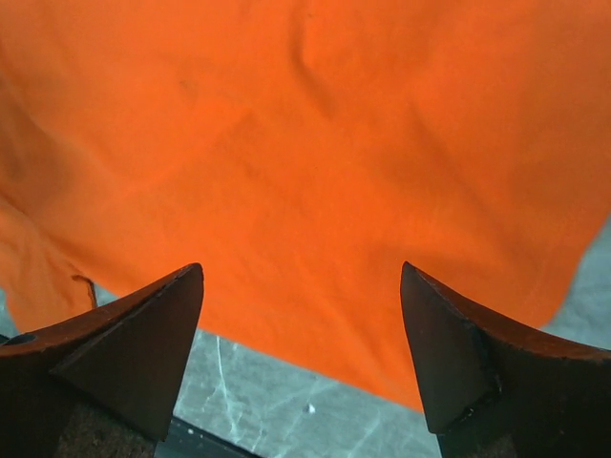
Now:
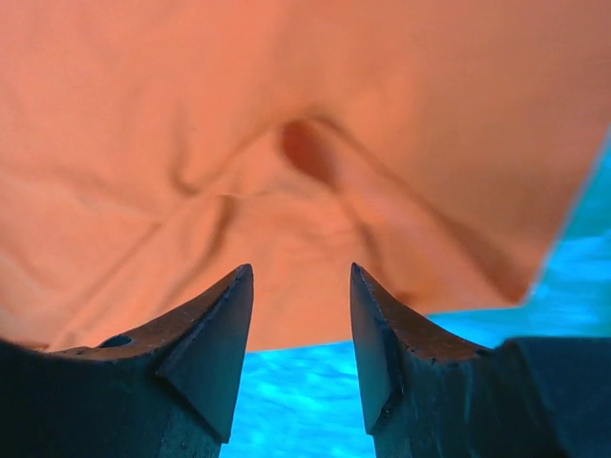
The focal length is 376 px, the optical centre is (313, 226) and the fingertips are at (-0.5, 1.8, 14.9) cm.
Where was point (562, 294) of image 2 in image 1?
out of view
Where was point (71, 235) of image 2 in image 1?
[160, 124]
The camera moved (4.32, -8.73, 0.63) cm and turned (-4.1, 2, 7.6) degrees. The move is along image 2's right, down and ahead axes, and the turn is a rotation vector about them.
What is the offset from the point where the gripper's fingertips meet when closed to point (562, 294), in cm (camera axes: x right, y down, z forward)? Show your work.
Same point in image 1: out of view, so can't triangulate
Estimated depth ≈ 18.3 cm
Right of the camera ≈ 12.3 cm
Down from the camera ≈ 3.3 cm
Offset = (right, down, depth) - fingertips = (12.3, 3.3, 18.3) - (-0.5, 1.8, 14.9) = (12.8, 1.5, 3.4) cm
Would closing now pinch that exact spot? no
